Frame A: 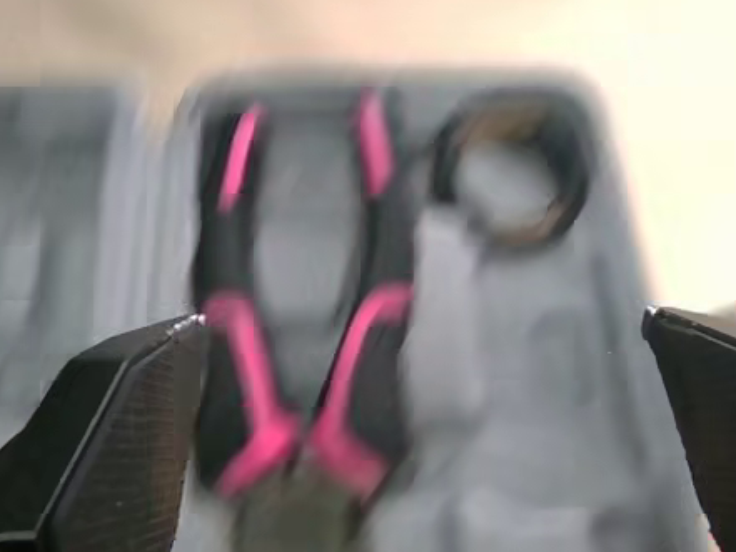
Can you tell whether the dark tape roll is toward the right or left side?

Right.

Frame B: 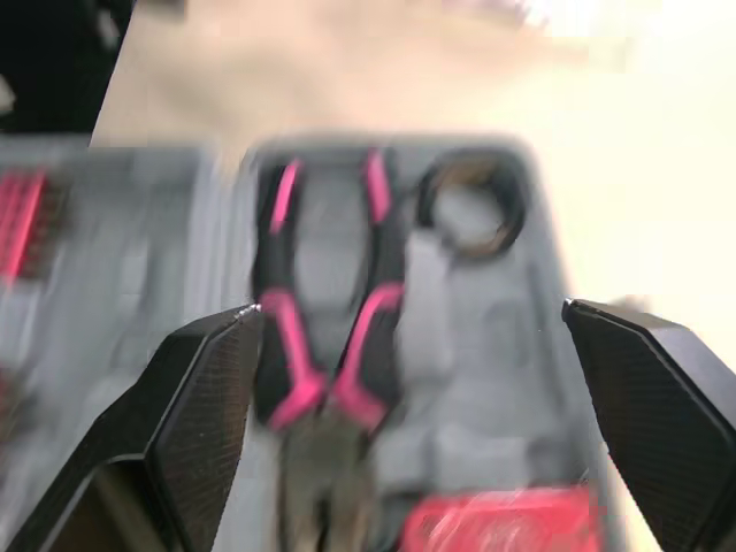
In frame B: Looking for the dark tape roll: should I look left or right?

Right.

